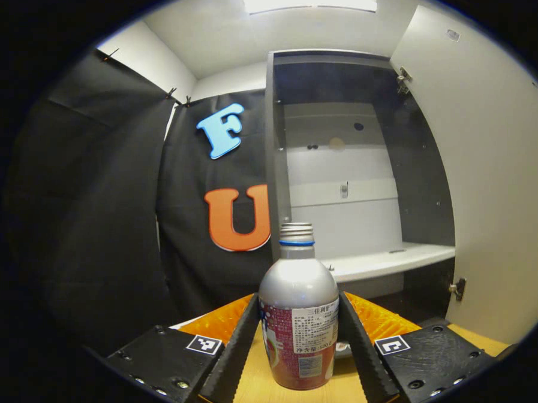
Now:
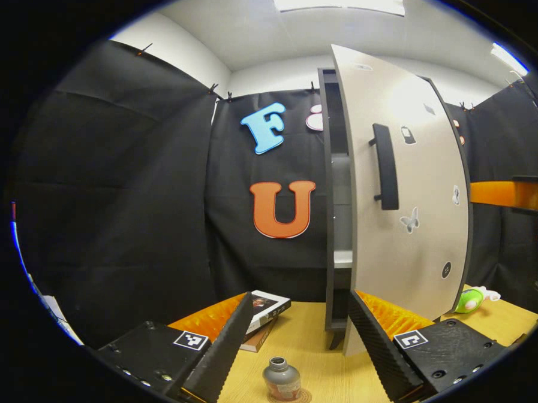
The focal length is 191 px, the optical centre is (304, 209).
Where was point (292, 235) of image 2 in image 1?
[252, 247]
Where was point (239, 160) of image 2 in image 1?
[193, 167]
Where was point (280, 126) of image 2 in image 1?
[237, 128]
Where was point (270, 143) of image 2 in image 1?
[226, 146]
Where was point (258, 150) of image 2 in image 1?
[214, 155]
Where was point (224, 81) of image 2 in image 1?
[185, 87]
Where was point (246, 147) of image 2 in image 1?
[201, 153]
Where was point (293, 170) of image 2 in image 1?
[251, 174]
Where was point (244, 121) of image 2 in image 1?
[200, 125]
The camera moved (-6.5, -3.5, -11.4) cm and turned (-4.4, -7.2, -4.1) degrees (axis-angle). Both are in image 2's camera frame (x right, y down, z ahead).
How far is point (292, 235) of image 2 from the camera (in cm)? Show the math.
Same point in image 1: (252, 247)
Lens distortion: too large to triangulate
Depth by eye ≈ 86.0 cm
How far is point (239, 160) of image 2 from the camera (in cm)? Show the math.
Same point in image 1: (193, 167)
Lens distortion: too large to triangulate
Depth by eye ≈ 94.0 cm
